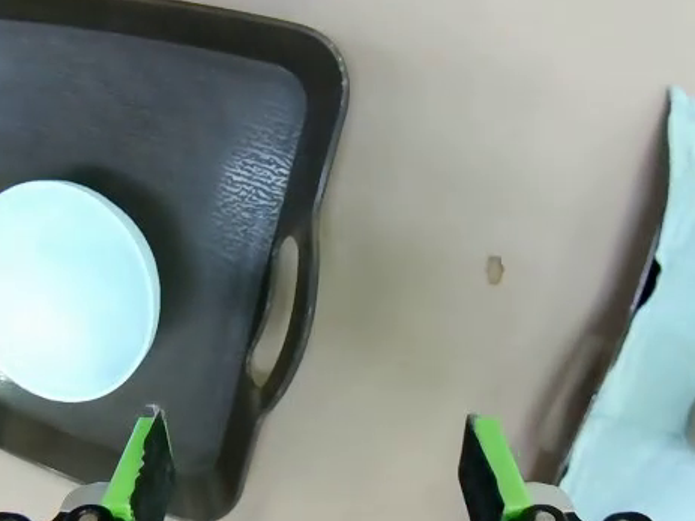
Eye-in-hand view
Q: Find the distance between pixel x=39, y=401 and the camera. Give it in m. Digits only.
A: 0.313
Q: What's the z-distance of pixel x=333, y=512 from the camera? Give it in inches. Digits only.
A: 12.8
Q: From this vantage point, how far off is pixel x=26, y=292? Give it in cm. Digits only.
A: 23.9
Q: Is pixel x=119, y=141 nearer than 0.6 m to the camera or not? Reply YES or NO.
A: YES
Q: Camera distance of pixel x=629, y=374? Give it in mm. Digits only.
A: 285
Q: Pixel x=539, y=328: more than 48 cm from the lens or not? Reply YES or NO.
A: NO
